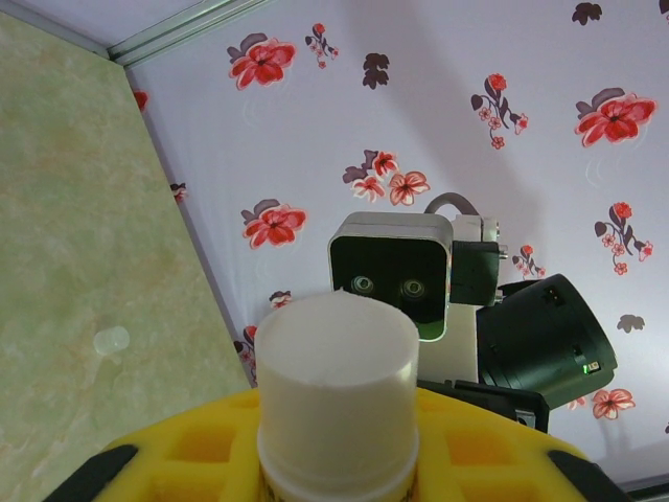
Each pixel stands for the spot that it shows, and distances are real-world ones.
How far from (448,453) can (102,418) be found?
45.2 cm

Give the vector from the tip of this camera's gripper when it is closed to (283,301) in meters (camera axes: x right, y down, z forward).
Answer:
(-0.095, 0.064, 0.663)

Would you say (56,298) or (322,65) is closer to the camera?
(56,298)

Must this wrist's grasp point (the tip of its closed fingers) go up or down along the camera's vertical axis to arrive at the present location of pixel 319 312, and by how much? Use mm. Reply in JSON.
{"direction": "up", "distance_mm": 21}

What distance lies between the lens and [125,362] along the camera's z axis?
1.539ft

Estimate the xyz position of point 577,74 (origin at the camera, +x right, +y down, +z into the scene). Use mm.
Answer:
(384, -278, 643)

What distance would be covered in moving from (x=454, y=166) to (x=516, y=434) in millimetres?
664

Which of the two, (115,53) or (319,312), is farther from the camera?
(115,53)

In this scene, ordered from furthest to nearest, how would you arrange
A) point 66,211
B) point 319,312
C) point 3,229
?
point 66,211
point 3,229
point 319,312

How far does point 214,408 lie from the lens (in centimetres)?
7.8

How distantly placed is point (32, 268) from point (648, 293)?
0.868 meters

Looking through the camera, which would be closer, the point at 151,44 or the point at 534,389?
the point at 534,389

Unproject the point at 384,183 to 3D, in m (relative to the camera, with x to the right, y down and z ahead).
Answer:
(0.085, -0.115, 0.704)

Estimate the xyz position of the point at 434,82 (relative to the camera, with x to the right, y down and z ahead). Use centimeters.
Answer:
(16.3, -27.5, 66.8)

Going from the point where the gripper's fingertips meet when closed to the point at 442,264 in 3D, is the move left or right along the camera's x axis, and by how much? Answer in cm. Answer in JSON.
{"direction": "right", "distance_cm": 3.5}

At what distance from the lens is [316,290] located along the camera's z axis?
74.8 centimetres

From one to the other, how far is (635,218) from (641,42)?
270mm

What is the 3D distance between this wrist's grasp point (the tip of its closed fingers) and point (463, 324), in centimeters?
7.9

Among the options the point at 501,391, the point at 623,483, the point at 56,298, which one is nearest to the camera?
the point at 501,391

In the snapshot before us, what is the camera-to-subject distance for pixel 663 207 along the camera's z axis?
0.658 m

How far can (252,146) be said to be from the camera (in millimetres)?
719

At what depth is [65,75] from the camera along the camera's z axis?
53.3 centimetres

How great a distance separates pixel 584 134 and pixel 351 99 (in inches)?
15.01

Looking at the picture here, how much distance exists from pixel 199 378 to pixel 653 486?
812 millimetres

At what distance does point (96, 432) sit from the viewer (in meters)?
0.401

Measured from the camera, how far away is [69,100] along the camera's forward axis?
524mm

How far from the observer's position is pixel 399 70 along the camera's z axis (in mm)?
671
